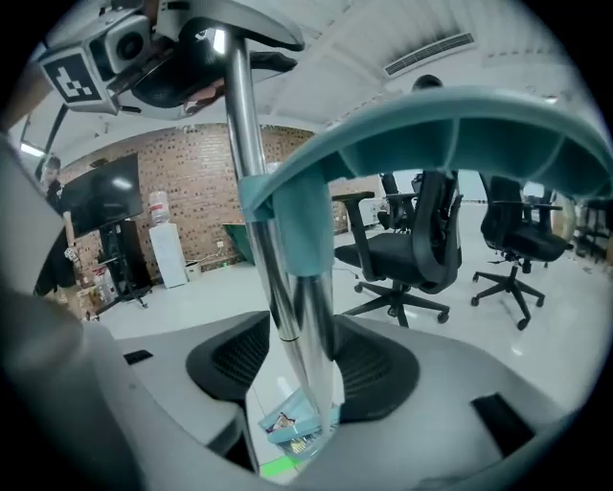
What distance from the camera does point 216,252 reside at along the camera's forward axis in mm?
2150

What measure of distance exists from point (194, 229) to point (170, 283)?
868 millimetres

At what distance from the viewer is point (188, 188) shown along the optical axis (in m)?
1.787

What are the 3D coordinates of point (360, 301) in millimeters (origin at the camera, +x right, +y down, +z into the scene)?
(432, 417, 972)

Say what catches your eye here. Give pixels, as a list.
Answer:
- silver pole [252,162]
- dustpan [286,422]

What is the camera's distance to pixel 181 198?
1759mm

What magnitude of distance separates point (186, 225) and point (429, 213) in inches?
103.36

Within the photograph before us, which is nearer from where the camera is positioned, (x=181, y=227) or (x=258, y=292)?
(x=258, y=292)

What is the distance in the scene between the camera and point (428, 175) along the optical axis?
327 millimetres

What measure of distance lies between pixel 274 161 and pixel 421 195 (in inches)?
103.16

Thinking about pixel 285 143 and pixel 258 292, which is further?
pixel 285 143

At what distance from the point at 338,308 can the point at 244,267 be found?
1.601m

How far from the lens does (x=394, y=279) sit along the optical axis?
1.677ft

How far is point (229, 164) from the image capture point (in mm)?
2047

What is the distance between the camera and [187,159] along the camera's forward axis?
5.561ft

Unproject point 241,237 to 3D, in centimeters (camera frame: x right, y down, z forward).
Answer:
(-78.6, -9.2, 183.6)

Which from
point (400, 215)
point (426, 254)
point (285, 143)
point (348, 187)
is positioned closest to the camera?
point (426, 254)

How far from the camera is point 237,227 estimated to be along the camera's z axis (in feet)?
5.797
